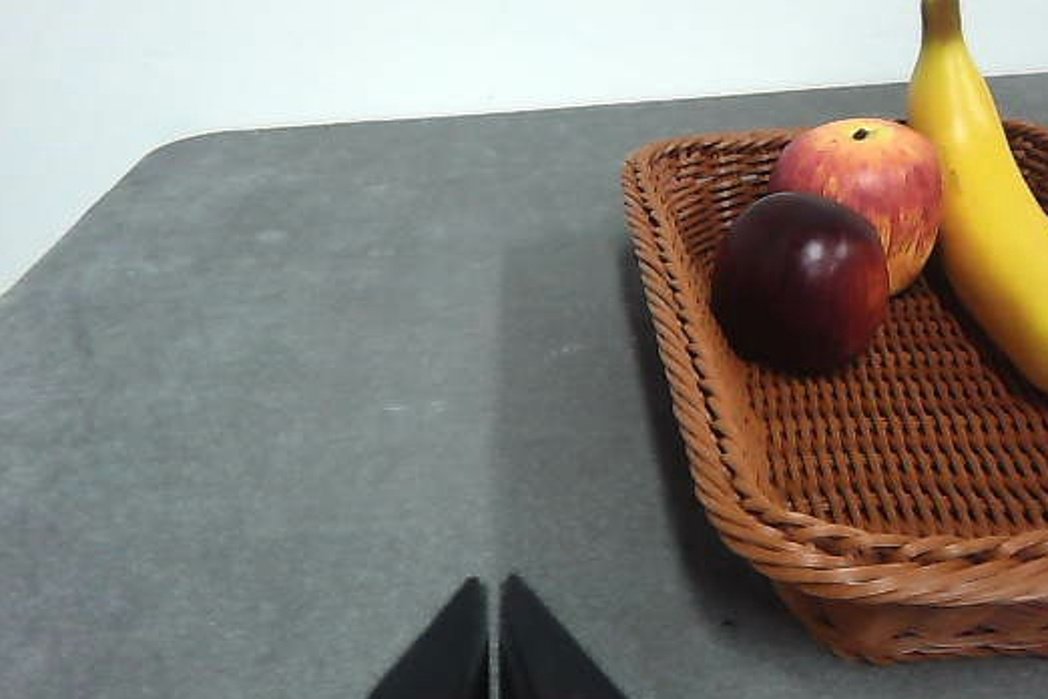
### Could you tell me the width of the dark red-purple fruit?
Around 0.062 m.

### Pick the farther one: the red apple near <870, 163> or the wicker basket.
The red apple.

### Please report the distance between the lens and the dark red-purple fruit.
Around 0.320 m.

